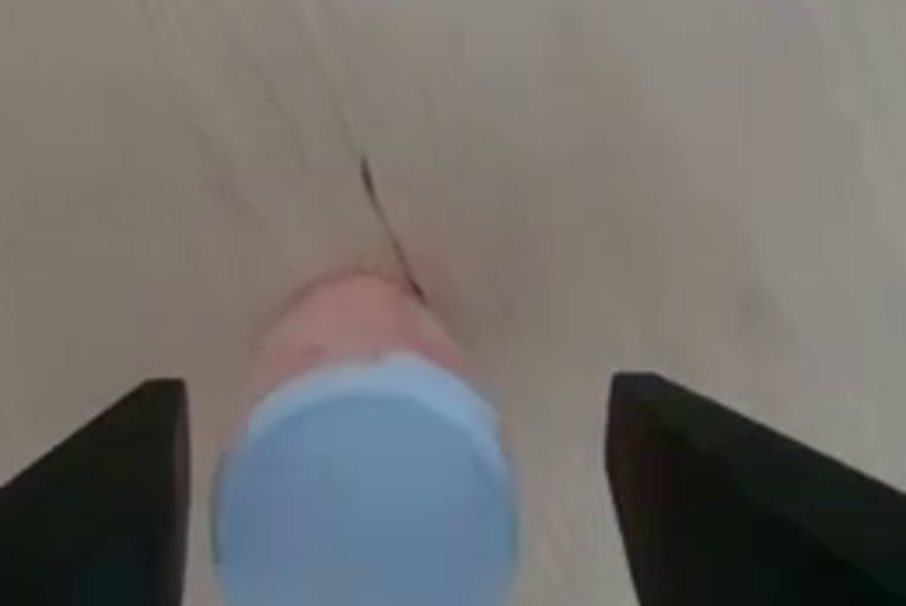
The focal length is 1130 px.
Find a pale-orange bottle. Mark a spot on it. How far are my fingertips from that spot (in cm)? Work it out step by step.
Where the fingertips would meet: at (415, 417), depth ≈ 10.9 cm
Pale-orange bottle: at (362, 506), depth ≈ 9.6 cm
Forward = object depth - fingertip depth = 9.6 - 10.9 = -1.3 cm
Right of the fingertips ≈ -0.6 cm
Down from the fingertips ≈ 0.5 cm
Straight-line distance = √(forward² + right² + down²) = √((-1.3)² + (-0.6)² + 0.5²) = 1.5 cm
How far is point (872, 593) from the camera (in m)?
0.066
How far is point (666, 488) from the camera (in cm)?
9.4
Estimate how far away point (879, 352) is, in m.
0.154
